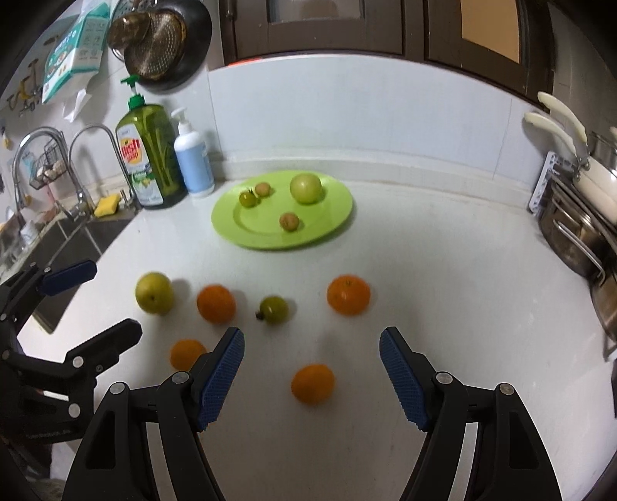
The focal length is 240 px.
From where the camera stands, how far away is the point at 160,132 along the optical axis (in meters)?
0.319

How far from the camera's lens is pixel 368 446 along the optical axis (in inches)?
5.71

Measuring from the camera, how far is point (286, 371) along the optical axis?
0.641 ft

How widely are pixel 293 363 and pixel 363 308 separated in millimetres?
82

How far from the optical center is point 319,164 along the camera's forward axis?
425mm

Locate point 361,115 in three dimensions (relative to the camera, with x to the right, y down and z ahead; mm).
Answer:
(88, -266, 354)

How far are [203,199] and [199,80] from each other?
25.1 centimetres

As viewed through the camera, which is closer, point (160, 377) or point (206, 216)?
point (160, 377)

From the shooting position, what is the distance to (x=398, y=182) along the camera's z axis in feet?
1.382

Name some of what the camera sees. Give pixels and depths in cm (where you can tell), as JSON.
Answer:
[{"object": "orange", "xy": [312, 384], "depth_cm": 16.3}, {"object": "green dish soap bottle", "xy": [149, 150], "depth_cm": 31.7}, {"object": "green apple", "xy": [305, 188], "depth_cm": 34.3}, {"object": "white-blue pump bottle", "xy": [193, 158], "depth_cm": 36.1}, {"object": "rack", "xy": [578, 200]}, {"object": "small green fruit", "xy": [273, 309], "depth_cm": 21.7}]

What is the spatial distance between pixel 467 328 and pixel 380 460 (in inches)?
6.39

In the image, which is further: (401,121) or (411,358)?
(401,121)

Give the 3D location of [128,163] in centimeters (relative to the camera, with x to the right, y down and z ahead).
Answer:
(-35.3, -19.8, 32.6)

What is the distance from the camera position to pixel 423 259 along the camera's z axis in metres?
0.285

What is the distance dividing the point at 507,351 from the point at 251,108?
0.540 m

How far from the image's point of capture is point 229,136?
41.1cm

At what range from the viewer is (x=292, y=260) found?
0.961 ft

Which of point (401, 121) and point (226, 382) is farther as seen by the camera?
point (401, 121)
